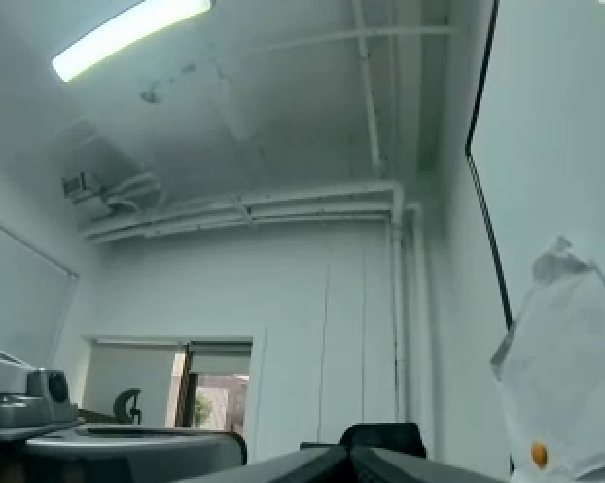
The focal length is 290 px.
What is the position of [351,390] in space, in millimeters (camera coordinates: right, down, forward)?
(319, 1024, 1824)

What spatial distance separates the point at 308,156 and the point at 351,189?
35.38 inches

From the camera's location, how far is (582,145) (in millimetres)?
198

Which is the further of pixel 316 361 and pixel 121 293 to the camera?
pixel 121 293

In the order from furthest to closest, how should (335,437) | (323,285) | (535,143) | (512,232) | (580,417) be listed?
(323,285) → (335,437) → (512,232) → (535,143) → (580,417)

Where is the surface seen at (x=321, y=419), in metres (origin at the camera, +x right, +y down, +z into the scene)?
(0.106, 1.218, 1.773)

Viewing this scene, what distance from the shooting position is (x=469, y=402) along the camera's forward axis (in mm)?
1436

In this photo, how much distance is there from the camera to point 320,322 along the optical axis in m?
2.179

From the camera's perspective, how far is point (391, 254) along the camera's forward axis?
228.9 cm

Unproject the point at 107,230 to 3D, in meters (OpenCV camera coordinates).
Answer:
(-2.134, -0.180, 3.042)

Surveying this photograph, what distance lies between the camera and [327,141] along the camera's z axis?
2825mm

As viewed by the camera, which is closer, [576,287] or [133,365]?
[576,287]

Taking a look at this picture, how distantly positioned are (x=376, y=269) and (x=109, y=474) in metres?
2.305

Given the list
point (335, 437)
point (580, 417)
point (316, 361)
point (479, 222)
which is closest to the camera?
point (580, 417)

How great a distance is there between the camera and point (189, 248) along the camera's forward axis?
9.807 ft

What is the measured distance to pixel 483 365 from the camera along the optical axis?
127.0 centimetres

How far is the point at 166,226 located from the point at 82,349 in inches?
65.72

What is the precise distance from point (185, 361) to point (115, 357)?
951 millimetres

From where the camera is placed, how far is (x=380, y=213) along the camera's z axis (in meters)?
2.431

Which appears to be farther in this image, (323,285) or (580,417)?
(323,285)

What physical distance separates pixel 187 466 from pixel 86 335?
368.5cm

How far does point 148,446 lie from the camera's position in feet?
0.338

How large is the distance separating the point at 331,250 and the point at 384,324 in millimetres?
799
